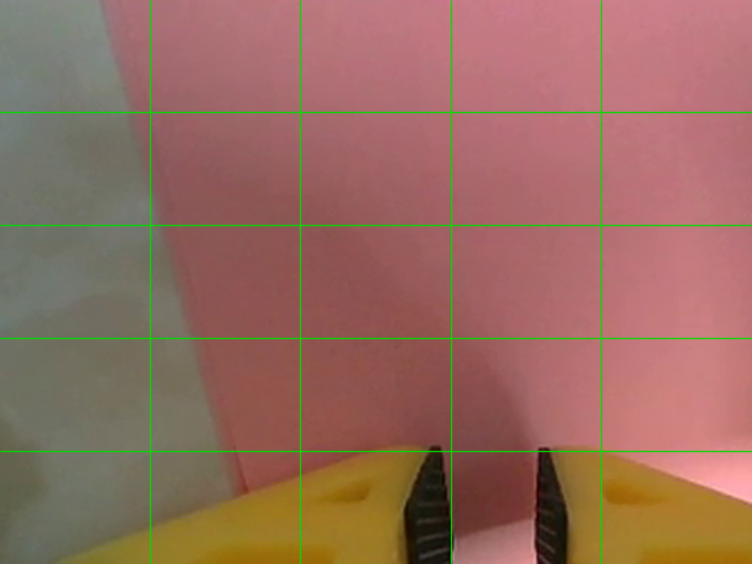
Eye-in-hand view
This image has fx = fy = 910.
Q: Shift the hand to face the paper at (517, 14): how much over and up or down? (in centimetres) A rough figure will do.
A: 0 centimeters right / 4 centimeters up
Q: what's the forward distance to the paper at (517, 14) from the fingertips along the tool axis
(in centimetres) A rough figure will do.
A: approx. 2 centimeters
